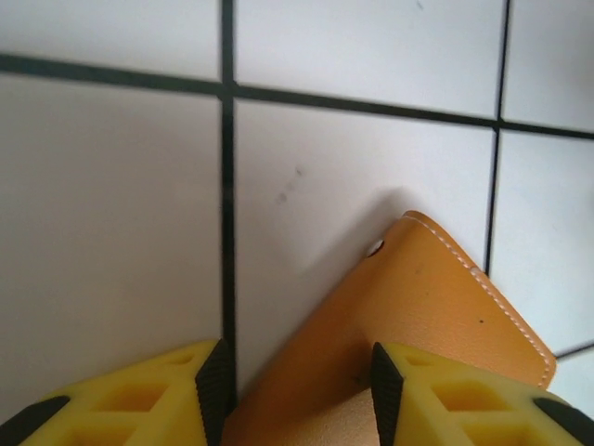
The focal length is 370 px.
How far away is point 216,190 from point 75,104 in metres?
0.034

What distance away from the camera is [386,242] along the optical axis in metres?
0.106

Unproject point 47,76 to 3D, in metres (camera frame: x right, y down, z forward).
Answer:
(-0.049, -0.029, 0.072)

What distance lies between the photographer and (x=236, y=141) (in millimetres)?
90

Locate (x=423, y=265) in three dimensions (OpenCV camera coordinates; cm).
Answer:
(3.6, 1.1, 10.4)

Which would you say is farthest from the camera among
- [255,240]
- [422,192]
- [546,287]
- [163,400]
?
[546,287]

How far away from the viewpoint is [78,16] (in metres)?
0.073

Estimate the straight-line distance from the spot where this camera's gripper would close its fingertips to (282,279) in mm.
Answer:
21

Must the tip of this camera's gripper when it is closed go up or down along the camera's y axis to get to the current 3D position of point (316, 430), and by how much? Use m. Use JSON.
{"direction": "down", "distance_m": 0.019}

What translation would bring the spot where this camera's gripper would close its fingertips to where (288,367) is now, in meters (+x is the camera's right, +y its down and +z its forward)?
(-0.003, 0.003, 0.002)

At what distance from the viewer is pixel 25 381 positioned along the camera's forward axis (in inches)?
2.98

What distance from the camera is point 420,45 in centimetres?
11.1

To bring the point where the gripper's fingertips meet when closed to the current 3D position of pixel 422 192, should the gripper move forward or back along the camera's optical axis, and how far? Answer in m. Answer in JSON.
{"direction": "forward", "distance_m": 0.025}

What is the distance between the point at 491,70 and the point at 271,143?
0.087 meters

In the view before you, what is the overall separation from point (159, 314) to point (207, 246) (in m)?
0.019

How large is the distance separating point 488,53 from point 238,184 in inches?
3.92

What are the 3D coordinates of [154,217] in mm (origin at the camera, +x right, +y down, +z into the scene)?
(-32, -2, 83)

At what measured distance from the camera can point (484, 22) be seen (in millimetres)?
122

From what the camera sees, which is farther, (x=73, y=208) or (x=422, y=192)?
(x=422, y=192)

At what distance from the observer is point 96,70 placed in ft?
0.246

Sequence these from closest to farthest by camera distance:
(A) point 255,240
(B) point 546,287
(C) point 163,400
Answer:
(C) point 163,400 < (A) point 255,240 < (B) point 546,287

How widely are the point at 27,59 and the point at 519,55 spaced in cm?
14.9

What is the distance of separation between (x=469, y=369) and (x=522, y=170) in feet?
0.320

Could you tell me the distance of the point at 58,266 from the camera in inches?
3.00

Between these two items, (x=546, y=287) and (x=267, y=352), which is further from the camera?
(x=546, y=287)

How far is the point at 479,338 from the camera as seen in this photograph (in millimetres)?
110

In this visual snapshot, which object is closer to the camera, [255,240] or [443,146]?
[255,240]
